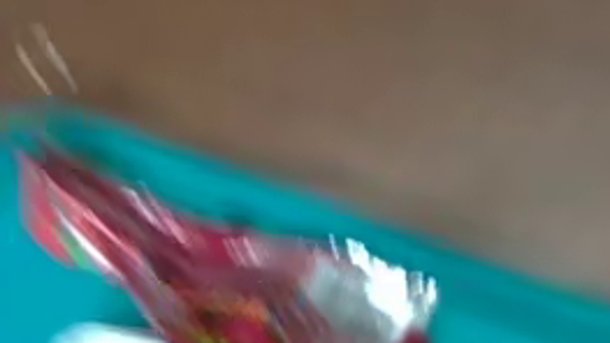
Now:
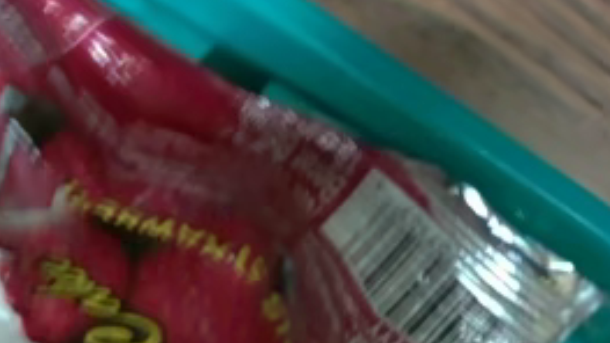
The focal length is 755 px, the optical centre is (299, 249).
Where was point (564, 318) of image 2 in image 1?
[413, 293]
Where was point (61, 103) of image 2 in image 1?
[159, 254]
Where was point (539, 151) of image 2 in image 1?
[391, 218]
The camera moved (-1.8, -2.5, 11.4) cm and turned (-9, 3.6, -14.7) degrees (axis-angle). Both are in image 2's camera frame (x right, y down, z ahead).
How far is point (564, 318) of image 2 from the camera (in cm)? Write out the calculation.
Match in image 1: (413, 293)
Lens distortion: small
Corrected for the turn = (413, 293) rotated by (9, -3.6, 14.7) degrees = (366, 197)
Shift in x = 366 - 564 = -198 px
Pixels from centre = 366 - 299 = 67 px
Depth = (focal length * move right - pixels from centre * move ahead) / shift = (755 * (-1.8) - 67 * 11.4) / (-198) = (-1359 - 763.8) / (-198) = -2122.8 / (-198) = 10.7 cm
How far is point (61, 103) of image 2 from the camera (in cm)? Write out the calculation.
Match in image 1: (159, 254)
Lens distortion: small
Corrected for the turn = (159, 254) rotated by (9, -3.6, 14.7) degrees = (126, 92)
Shift in x = 126 - 61 = 65 px
Pixels from centre = 126 - 299 = -173 px
Depth = (focal length * move right - pixels from centre * move ahead) / shift = (755 * (-1.8) - (-173) * 11.4) / 65 = (-1359 - (-1972.2)) / 65 = 613.2 / 65 = 9.4 cm
